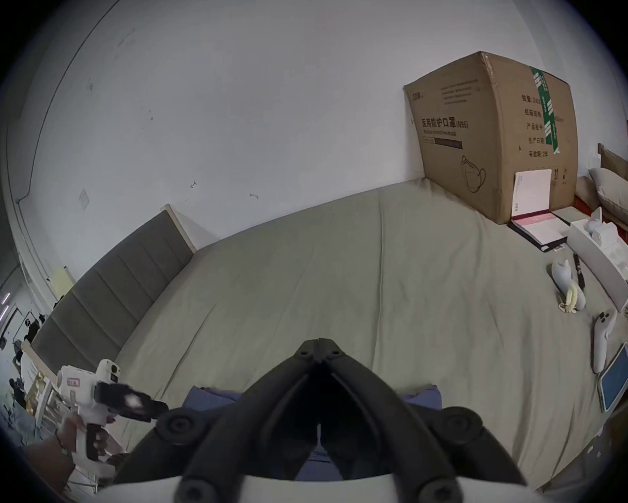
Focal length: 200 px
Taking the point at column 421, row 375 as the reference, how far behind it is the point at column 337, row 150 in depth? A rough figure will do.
693 mm.
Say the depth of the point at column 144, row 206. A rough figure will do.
1107 mm.
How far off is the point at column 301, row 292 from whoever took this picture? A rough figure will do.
497 mm.
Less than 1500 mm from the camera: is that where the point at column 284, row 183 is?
Yes.
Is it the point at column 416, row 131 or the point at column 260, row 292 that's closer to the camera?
The point at column 260, row 292.
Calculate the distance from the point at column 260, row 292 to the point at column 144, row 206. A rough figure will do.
1296 mm.
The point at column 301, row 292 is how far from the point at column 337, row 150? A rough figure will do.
760 mm.
